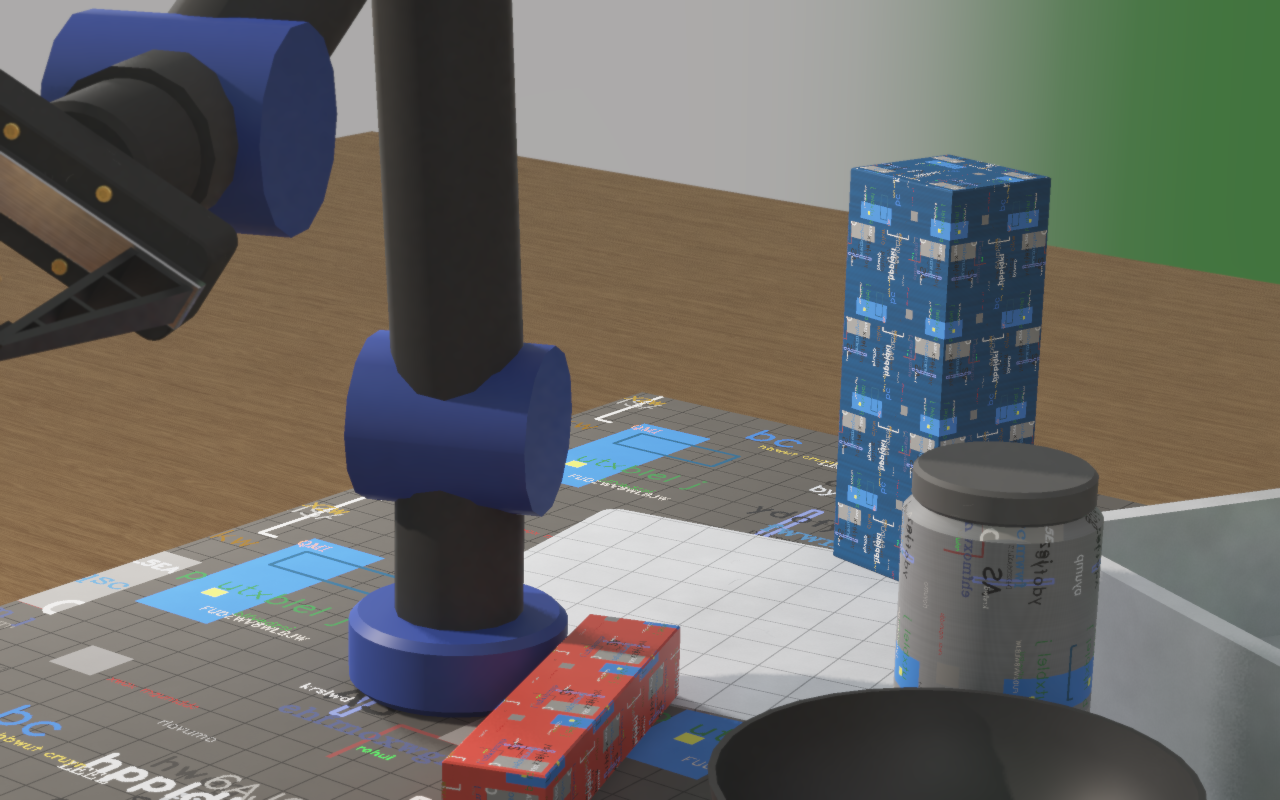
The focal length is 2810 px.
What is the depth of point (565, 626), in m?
1.290
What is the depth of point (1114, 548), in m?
1.326
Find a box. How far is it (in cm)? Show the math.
Pixel: (933, 331)
Opposite edges: (842, 364), (1038, 373)
Apparent size = sqrt((1038 - 842)^2 + (373 - 364)^2) = 196 px
Physical size: about 10.1 cm
Depth = focal length * physical size / apparent size = 2810 * 10.1 / 196 = 144.8 cm
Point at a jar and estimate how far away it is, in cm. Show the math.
Pixel: (1000, 572)
Opposite edges: (990, 691), (1008, 442)
Apparent size = sqrt((1008 - 990)^2 + (691 - 442)^2) = 250 px
Physical size: about 11.0 cm
Depth = focal length * physical size / apparent size = 2810 * 11.0 / 250 = 123.6 cm
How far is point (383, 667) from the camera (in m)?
1.263
